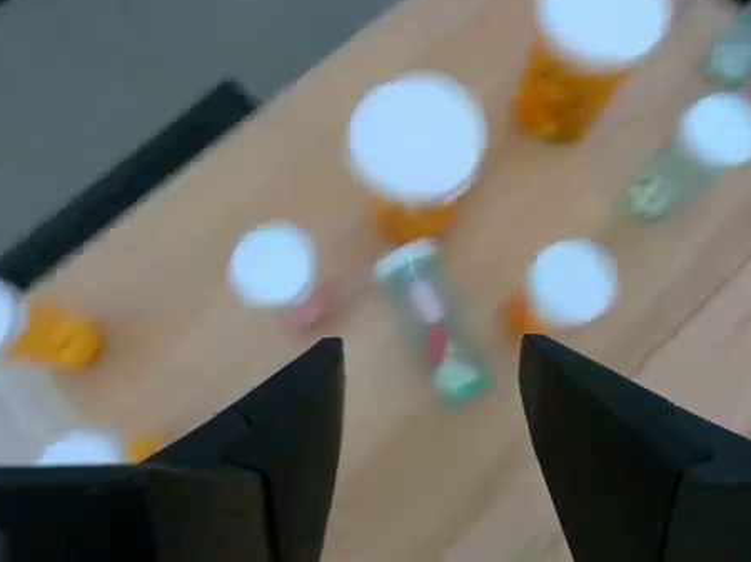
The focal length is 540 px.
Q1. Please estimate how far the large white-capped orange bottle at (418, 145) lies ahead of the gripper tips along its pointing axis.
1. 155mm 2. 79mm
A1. 2.

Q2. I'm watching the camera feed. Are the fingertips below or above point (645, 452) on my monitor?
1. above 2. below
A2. 1.

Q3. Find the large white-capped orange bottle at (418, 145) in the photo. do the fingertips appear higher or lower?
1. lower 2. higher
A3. 1.

